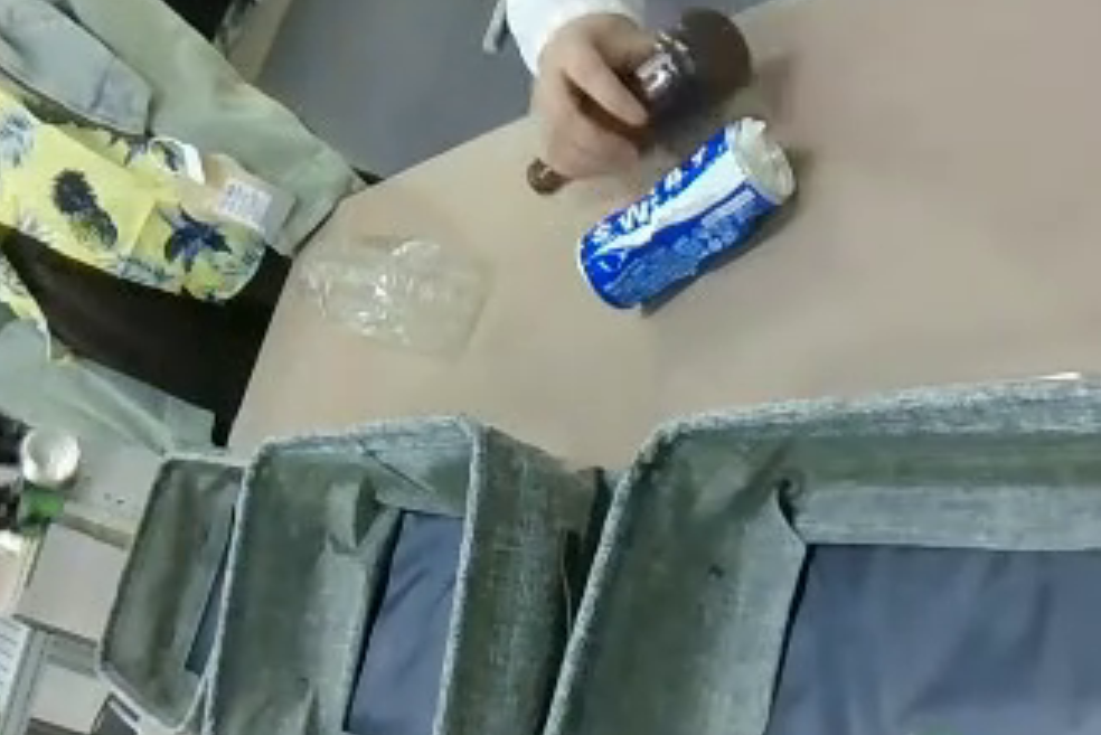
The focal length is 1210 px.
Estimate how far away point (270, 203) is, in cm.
123.2
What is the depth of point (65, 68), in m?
1.180
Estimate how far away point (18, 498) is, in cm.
93.8
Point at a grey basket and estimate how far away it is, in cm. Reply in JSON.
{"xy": [1042, 474], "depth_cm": 42.4}
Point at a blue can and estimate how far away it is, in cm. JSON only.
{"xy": [649, 250], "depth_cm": 66.3}
